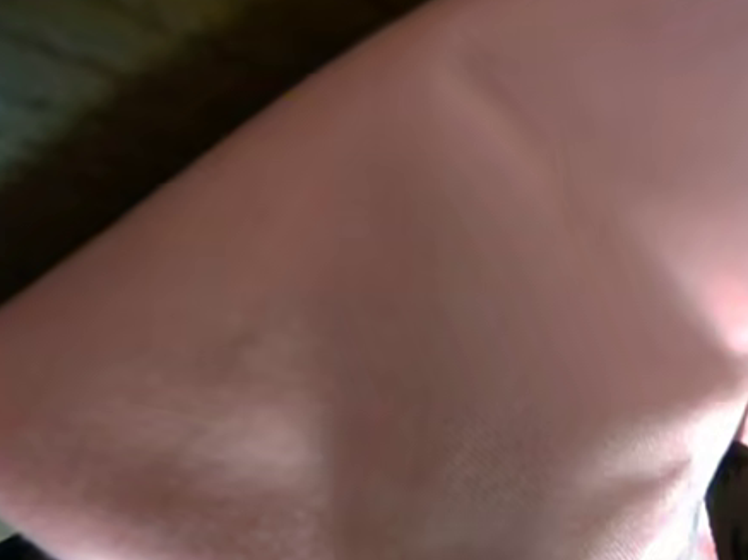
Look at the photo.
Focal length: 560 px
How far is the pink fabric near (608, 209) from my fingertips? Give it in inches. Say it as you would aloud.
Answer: two inches
